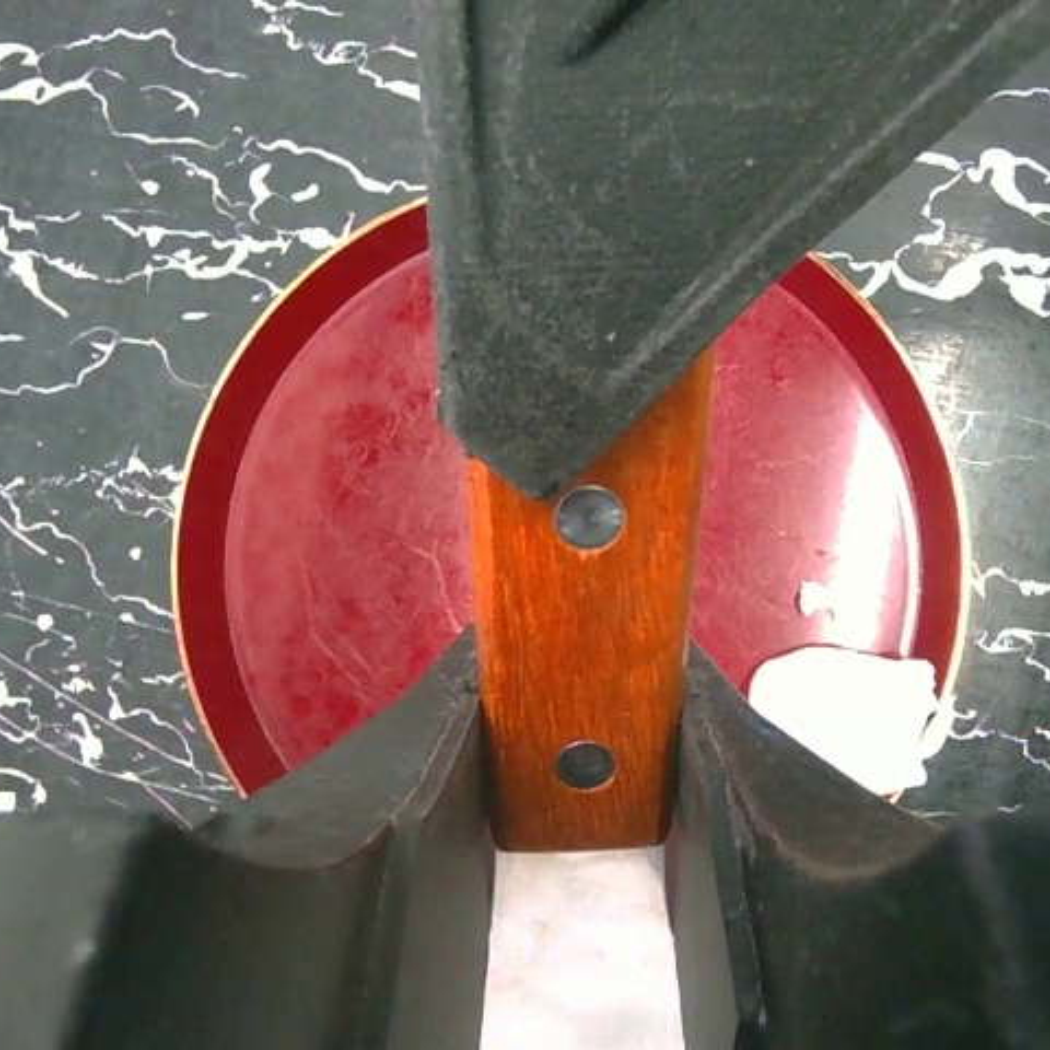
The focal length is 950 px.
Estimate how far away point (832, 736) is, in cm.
36.0
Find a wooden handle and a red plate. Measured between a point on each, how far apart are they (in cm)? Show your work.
Wooden handle: at (582, 611), depth ~ 10.0 cm
Red plate: at (320, 523), depth ~ 38.5 cm
Difference across the image ~ 11.1 cm
Depth difference = 38.5 - 10.0 = 28.5 cm
Distance = sqrt(difference across the image**2 + depth difference**2) = sqrt(11.1**2 + 28.5**2) = 30.6 cm
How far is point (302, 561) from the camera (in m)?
0.39
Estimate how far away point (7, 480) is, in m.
0.40
